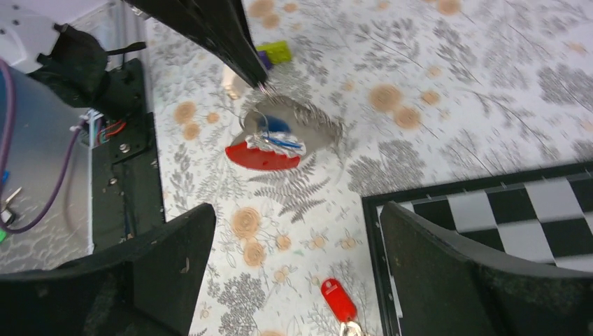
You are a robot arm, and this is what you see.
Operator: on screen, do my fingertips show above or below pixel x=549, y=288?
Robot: In the 2D image, the fingertips are above pixel x=549, y=288.
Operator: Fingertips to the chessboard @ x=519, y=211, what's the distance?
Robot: roughly 25.0 cm
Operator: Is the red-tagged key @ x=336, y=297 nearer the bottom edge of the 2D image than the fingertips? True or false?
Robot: True.
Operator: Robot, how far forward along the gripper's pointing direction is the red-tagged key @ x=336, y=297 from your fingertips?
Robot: Estimated 2.1 cm.
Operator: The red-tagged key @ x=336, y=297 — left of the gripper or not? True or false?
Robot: false
